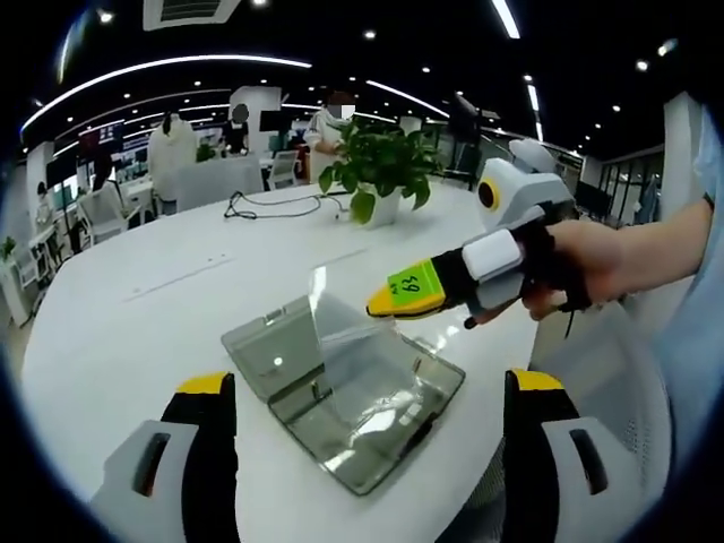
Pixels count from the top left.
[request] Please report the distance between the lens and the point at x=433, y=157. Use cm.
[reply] Around 61.3 centimeters.
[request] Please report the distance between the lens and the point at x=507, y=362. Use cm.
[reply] Looks like 27.7 centimeters.
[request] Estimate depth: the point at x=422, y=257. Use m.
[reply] The depth is 0.542 meters.
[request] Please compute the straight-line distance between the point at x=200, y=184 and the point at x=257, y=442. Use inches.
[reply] Looks like 43.0 inches.
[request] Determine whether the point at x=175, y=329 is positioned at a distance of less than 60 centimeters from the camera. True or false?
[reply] True
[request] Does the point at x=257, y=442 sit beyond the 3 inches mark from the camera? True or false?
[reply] True
